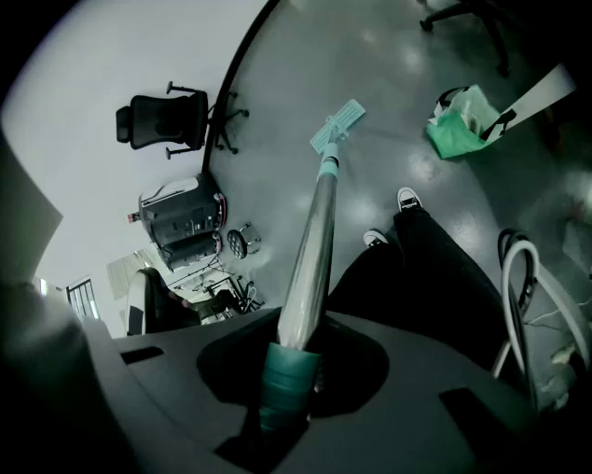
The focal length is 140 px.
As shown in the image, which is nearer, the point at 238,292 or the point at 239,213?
the point at 239,213

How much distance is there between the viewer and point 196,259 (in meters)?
2.235

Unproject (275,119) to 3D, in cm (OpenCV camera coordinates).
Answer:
(-15.5, -88.9, 88.2)

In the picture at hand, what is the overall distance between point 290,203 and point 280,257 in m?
0.572

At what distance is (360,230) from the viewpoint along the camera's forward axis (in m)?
0.785

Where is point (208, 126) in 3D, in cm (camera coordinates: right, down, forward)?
(-112.1, -141.8, 135.3)

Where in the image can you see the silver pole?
[313, 244]

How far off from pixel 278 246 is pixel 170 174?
1805 millimetres

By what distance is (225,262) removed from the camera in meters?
2.645

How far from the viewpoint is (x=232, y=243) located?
150.5cm

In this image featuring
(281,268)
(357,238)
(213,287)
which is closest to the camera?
(357,238)

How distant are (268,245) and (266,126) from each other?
1103mm

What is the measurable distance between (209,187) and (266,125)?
1.232m

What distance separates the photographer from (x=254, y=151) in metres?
1.127

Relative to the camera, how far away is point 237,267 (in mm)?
2279

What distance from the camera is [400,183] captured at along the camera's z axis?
1.874ft

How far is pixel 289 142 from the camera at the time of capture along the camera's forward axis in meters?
0.883

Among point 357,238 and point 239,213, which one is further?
point 239,213
